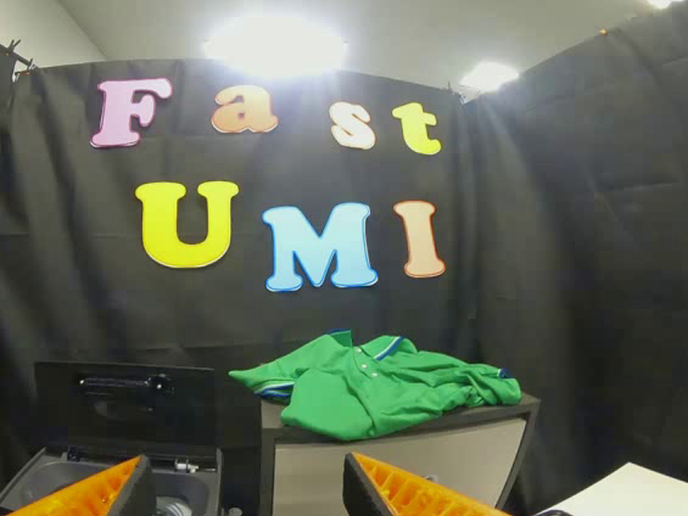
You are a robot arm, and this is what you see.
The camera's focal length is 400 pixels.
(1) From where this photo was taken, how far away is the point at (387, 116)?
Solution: 150.8 cm
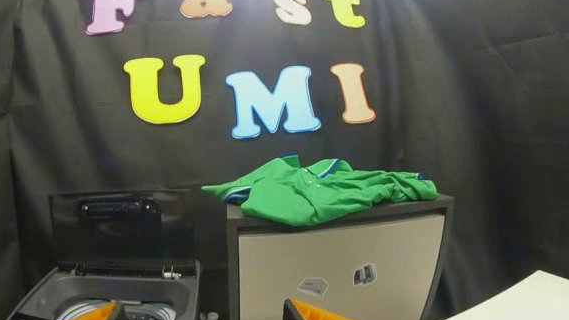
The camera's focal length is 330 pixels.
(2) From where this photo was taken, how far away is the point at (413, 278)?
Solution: 54.1 cm
